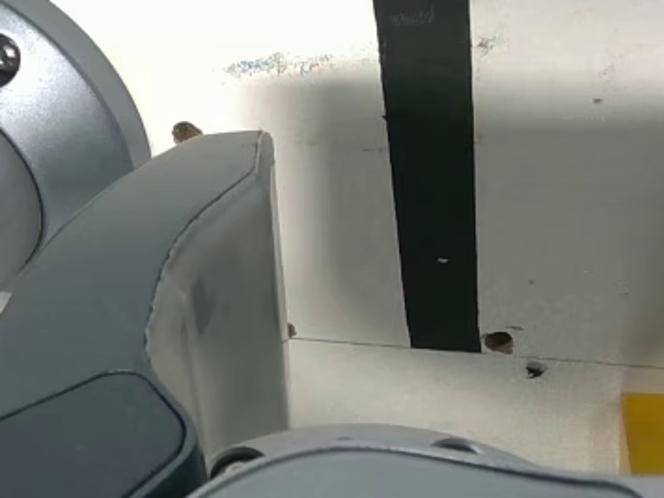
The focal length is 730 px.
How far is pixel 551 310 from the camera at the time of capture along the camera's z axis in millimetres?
201

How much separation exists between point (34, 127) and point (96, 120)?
0.59 inches

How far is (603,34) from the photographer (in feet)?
0.498

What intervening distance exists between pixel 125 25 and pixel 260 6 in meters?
0.035

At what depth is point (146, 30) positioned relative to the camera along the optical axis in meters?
0.171

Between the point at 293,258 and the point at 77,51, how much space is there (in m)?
0.081

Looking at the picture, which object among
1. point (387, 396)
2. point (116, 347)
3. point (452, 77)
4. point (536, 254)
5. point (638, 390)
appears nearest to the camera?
point (116, 347)

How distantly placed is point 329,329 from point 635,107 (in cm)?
10.6

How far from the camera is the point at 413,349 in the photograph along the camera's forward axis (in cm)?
22.2

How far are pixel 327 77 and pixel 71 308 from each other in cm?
10.3

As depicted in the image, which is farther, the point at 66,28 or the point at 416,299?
the point at 416,299

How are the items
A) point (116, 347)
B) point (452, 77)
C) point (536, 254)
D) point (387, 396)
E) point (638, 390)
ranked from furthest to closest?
1. point (387, 396)
2. point (638, 390)
3. point (536, 254)
4. point (452, 77)
5. point (116, 347)

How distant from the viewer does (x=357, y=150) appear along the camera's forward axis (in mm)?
181

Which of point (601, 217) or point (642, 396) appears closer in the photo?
point (601, 217)

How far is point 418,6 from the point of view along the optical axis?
0.155 metres

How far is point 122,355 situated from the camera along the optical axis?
0.252ft

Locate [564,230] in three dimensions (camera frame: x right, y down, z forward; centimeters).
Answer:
(5.6, -0.5, 18.4)

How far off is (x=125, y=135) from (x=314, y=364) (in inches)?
3.80

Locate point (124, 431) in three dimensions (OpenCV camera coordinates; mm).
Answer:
(-20, 18, 69)

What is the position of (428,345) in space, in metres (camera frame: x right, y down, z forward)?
(0.028, 0.028, 0.219)

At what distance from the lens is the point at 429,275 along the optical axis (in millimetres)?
202

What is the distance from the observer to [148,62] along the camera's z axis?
17.6cm

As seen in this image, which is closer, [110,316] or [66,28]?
[110,316]
